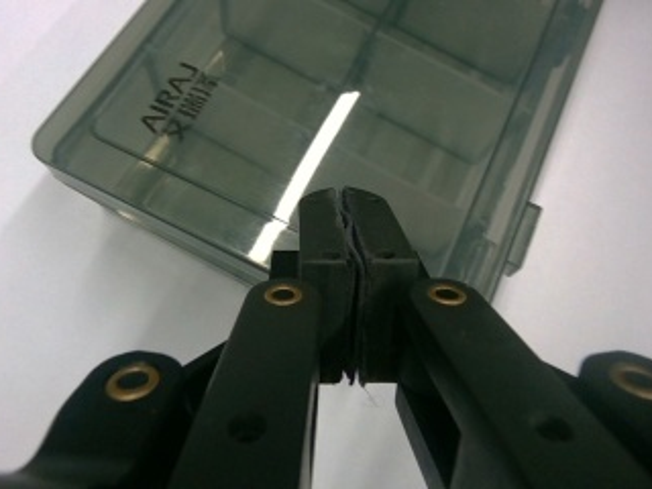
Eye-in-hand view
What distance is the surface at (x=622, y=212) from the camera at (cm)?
around 20.2 cm
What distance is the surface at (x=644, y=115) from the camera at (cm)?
around 22.1 cm
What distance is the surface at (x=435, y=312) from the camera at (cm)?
around 7.3 cm
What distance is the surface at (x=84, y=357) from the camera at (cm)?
around 14.9 cm
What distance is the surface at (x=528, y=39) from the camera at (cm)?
around 18.7 cm
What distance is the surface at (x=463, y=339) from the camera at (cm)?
around 6.7 cm
